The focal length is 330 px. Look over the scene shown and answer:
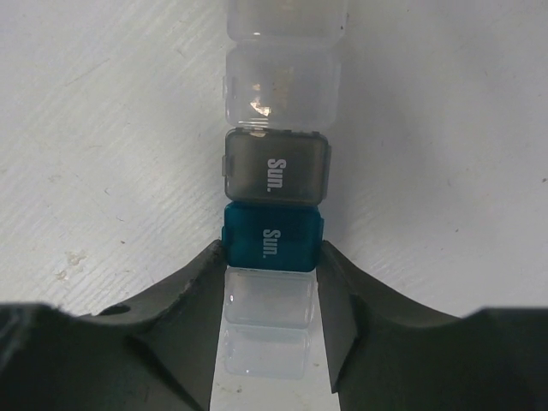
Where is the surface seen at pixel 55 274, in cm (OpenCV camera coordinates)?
(-11.4, 3.5, 17.1)

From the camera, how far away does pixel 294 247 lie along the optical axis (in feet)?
0.437

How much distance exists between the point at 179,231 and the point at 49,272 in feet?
0.246

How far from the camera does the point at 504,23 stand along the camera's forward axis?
0.424ft

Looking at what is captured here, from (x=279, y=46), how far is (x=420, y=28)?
57 millimetres

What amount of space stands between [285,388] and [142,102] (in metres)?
0.167

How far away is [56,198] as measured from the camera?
0.520 ft

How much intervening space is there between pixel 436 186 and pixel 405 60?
0.056m

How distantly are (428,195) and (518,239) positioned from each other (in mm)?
50

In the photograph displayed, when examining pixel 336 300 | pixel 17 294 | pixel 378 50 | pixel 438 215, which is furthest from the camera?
pixel 17 294

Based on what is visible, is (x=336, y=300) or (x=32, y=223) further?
(x=32, y=223)

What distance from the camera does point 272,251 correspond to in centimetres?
13.4

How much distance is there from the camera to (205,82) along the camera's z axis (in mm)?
140

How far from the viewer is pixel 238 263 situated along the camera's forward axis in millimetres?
136

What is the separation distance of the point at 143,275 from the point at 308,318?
8.6cm

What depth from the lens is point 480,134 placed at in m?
0.142

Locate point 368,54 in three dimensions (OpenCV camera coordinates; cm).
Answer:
(3.8, -6.2, 13.4)

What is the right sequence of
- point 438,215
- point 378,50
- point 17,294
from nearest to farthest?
point 378,50, point 438,215, point 17,294

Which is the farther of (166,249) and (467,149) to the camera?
(166,249)

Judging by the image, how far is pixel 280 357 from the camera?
0.182 m

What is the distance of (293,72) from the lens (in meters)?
0.123

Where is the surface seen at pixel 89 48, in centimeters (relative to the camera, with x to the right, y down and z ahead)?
(-7.7, -6.7, 13.7)

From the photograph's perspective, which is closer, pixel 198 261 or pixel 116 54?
pixel 198 261
